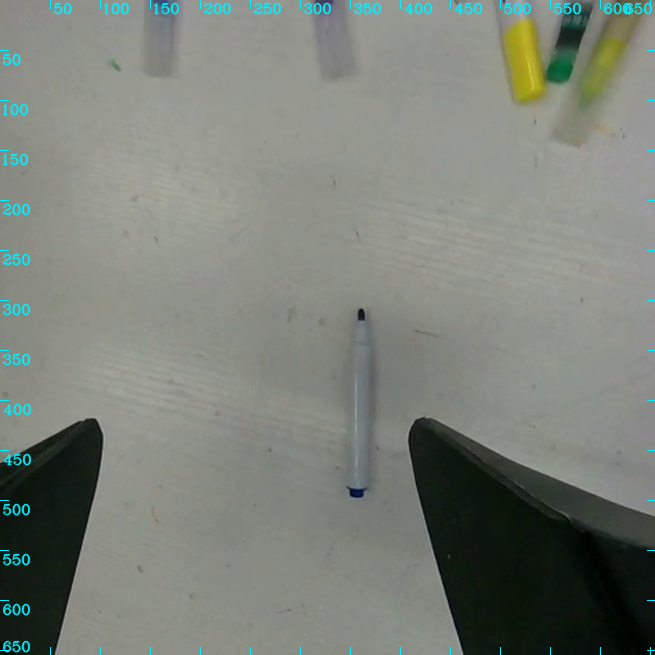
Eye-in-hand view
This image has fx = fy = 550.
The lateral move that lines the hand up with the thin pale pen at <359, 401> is 5 cm to the right.
